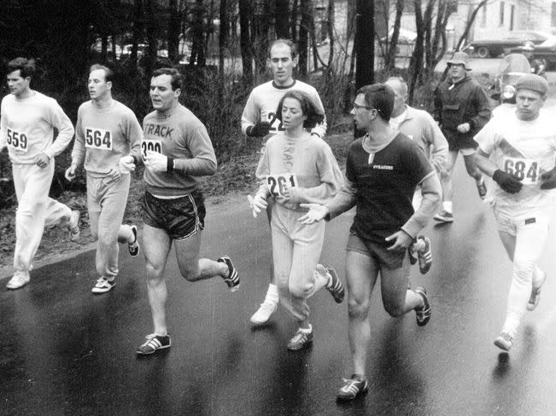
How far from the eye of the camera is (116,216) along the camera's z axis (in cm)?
800

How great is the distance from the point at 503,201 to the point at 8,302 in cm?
422

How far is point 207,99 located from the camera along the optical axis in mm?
16805

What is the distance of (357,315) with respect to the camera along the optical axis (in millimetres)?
5677

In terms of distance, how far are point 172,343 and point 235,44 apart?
42.4 feet

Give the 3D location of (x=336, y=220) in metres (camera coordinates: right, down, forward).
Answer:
(0.73, 0.16, 11.61)

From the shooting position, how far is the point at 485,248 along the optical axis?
32.7 ft

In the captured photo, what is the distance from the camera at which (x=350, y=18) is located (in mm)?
24863

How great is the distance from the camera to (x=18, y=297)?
319 inches

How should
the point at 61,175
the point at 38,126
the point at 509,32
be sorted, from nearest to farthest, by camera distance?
1. the point at 38,126
2. the point at 61,175
3. the point at 509,32

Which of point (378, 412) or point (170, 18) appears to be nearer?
point (378, 412)

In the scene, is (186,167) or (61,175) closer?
(186,167)

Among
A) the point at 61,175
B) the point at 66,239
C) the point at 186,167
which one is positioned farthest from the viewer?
the point at 61,175

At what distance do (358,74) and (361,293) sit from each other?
43.0 ft

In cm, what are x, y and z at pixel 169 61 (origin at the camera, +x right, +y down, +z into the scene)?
(-225, -304, 1925)

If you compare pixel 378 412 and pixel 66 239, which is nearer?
pixel 378 412

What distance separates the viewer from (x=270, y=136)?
7685 mm

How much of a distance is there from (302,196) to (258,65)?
12743mm

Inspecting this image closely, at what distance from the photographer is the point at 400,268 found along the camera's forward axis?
587 cm

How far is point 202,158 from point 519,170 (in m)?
2.31

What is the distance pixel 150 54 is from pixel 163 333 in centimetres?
1347

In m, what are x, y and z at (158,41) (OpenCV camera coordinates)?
(-2.48, -3.47, 19.28)

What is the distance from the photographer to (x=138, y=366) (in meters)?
6.25
